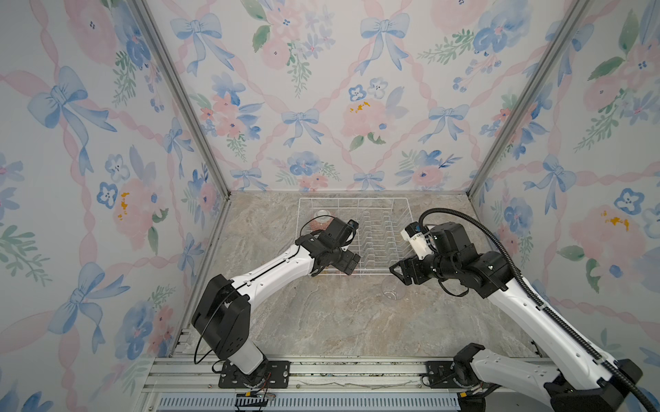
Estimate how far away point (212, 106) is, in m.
0.936
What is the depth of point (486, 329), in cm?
84.4
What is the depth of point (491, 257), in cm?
50.1
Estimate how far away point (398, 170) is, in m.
1.174
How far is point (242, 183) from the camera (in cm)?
122.8
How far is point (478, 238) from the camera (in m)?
1.073
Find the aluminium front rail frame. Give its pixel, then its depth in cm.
(312, 387), 74.1 cm
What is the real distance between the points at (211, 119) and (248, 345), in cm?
82.7
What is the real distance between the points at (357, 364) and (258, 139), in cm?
89.8
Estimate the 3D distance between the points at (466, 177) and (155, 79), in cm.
126.7
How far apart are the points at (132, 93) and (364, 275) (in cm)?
89.6
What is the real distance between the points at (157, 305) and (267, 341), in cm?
35.5
